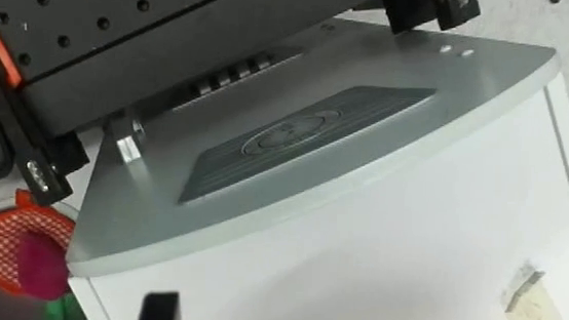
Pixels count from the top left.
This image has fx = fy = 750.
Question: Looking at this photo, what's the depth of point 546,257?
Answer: approximately 15.4 in

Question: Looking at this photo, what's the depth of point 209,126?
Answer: approximately 20.2 in

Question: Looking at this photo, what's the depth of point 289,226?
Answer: approximately 14.5 in

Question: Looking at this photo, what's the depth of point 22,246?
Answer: approximately 29.2 in

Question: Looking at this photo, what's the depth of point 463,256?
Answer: approximately 15.2 in

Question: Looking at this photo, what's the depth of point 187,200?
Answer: approximately 14.2 in

